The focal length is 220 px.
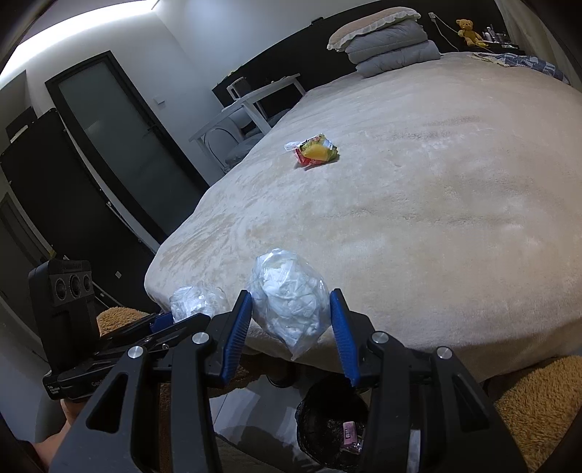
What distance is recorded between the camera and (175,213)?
5.266 ft

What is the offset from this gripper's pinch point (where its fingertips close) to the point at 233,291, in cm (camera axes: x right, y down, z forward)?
(-7.0, 2.6, 14.5)

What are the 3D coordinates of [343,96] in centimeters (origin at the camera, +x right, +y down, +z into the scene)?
(24.3, -63.8, 80.9)

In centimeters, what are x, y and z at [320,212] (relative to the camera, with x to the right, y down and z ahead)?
(4.2, -3.8, 28.6)

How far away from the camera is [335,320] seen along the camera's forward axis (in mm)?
105

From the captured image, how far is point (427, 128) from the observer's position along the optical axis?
0.276 meters

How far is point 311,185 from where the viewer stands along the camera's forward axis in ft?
1.141

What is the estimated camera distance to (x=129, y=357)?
5.8 cm

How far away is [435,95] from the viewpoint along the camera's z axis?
346 mm

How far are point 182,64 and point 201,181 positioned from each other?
1379 mm

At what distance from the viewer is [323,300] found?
0.110 m

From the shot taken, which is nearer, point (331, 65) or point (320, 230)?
point (320, 230)

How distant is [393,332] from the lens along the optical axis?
157mm

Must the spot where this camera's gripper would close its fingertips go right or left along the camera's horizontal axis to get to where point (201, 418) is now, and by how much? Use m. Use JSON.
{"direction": "left", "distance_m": 0.024}

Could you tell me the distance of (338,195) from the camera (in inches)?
11.43

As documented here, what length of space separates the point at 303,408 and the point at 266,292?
17.00 inches

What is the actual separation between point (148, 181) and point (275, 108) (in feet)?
4.433

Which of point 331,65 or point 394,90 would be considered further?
point 331,65

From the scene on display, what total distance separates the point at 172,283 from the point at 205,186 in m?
1.641

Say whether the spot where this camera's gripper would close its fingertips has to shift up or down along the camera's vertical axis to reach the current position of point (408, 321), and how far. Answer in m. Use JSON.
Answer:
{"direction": "down", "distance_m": 0.026}

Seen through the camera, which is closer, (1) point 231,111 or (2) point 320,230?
(2) point 320,230

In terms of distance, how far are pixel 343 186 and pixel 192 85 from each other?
231.3cm

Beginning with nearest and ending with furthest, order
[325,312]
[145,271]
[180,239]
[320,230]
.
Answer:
[325,312]
[320,230]
[180,239]
[145,271]

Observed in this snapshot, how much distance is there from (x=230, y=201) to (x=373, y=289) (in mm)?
398

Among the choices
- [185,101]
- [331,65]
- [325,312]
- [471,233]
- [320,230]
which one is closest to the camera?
[325,312]

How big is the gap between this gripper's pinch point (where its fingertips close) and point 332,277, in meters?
0.095

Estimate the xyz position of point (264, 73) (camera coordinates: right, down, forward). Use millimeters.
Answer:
(-216, -1570, 1650)
